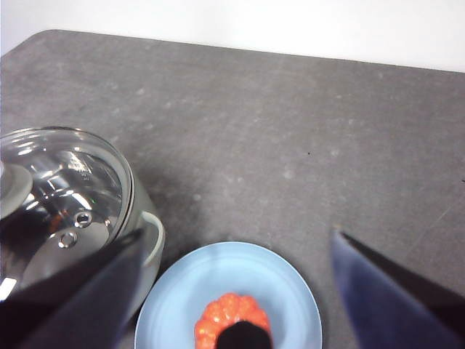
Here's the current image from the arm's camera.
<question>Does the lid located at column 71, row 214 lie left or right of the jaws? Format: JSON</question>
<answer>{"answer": "left"}</answer>
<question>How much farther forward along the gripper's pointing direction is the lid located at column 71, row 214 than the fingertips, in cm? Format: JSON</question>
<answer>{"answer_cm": 27.6}</answer>
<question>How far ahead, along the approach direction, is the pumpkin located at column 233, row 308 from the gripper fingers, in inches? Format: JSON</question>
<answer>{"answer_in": 5.7}</answer>
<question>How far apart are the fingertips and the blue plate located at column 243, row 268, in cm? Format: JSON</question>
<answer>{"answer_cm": 29.2}</answer>
